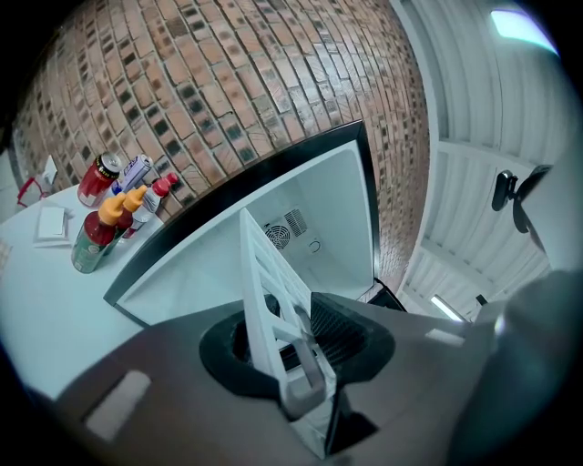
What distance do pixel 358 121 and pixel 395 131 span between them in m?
0.760

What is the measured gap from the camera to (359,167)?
0.546 ft

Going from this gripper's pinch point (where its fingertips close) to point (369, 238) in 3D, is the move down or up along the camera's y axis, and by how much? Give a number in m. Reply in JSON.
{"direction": "up", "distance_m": 0.038}

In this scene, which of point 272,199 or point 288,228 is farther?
point 288,228

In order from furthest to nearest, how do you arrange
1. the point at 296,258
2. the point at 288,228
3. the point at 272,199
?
the point at 296,258
the point at 288,228
the point at 272,199

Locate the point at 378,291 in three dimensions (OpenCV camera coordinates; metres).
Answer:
(0.234, 0.170, 0.324)

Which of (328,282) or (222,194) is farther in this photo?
(328,282)

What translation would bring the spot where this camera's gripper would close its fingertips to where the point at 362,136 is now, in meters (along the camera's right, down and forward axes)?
(0.081, -0.174, 0.037)

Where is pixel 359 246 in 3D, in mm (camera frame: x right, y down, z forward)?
(148, 36, 289)

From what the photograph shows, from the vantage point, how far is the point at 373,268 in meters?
0.305

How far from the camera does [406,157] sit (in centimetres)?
67.5

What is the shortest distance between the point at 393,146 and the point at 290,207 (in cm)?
72.5

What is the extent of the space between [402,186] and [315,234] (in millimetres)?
814

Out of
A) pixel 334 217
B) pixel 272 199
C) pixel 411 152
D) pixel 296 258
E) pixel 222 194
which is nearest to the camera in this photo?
pixel 222 194

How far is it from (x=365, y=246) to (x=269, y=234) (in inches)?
9.87

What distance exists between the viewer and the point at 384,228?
91.8 centimetres

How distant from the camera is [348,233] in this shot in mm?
300

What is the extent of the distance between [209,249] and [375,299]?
0.463 meters

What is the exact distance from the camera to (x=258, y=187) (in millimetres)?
129

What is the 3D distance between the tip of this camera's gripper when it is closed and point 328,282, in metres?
0.336

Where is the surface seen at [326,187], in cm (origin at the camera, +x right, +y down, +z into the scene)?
(6.6, -8.5, 26.0)

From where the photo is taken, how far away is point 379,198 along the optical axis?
73.8 cm

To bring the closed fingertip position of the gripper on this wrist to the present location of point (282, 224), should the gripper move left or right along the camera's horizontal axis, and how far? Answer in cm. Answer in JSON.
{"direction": "left", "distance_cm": 3.7}

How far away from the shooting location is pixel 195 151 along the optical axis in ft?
1.067

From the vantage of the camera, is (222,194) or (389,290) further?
(389,290)

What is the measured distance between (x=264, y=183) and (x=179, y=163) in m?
0.395

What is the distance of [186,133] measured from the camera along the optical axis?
0.950 feet
